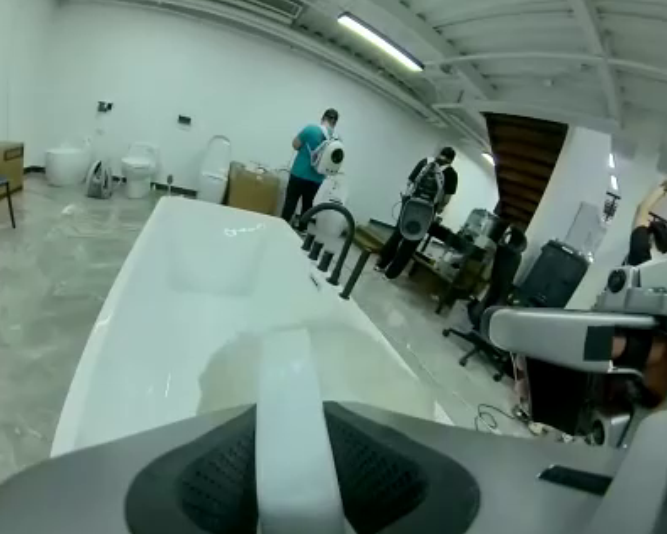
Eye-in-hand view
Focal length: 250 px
Measured from the camera, pixel (463,88) is 3.18 m away.
By my estimate, pixel (254,196) is 2.92 m from the camera.
The estimated depth of pixel (450,98) from the camera is 3.52 m.
From where the picture was taken, pixel (444,85) is about 3.30 m away.
Measured from the camera, the closer of pixel (299,201) and pixel (490,237) is pixel (299,201).
From the viewpoint of this photo, pixel (272,193) is 3.01 m away.
The actual distance between pixel (272,193) and pixel (299,201) is close to 0.35 m.
